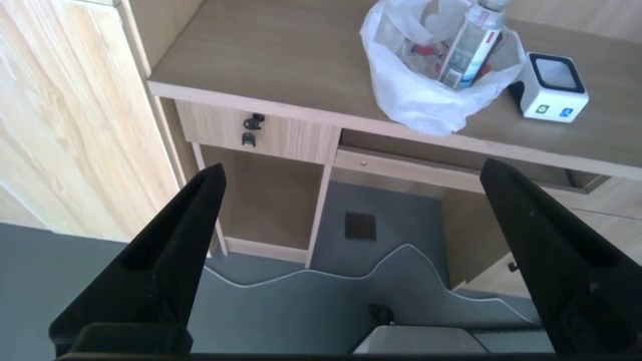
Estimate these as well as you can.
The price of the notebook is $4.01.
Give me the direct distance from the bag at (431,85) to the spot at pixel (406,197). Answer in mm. ~845 mm.
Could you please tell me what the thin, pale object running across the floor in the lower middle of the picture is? It is a white cable lying on the floor.
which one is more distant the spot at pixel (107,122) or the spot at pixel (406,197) The spot at pixel (406,197).
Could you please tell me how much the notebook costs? The notebook costs $4.01.
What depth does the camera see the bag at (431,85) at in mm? ~511 mm.
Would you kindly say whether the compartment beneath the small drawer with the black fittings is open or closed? The compartment is open at the front.
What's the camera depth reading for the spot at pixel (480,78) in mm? ~536 mm.
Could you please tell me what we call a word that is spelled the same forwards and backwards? Such a word is called a palindrome.
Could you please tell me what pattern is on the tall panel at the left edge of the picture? Light wood grain
